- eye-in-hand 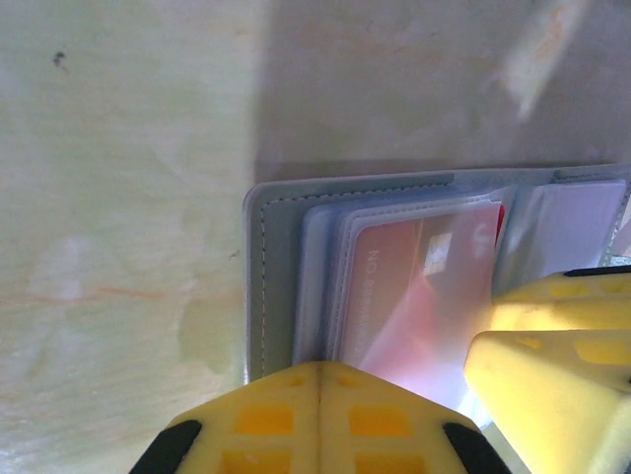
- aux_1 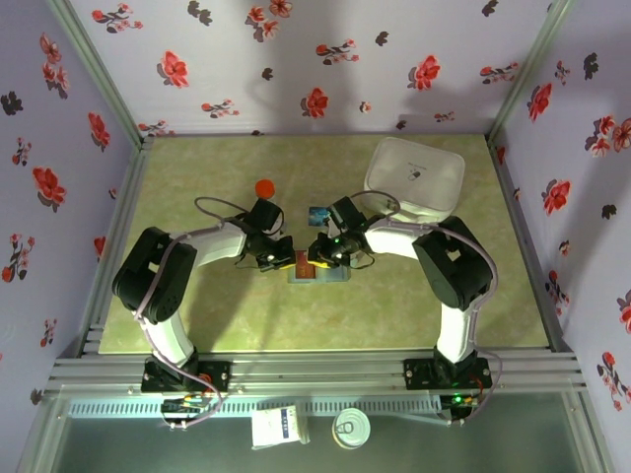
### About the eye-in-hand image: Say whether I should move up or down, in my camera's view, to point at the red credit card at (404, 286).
Move the hand up.

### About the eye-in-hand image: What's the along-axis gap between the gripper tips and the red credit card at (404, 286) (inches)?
0.3 in from the fingertips.

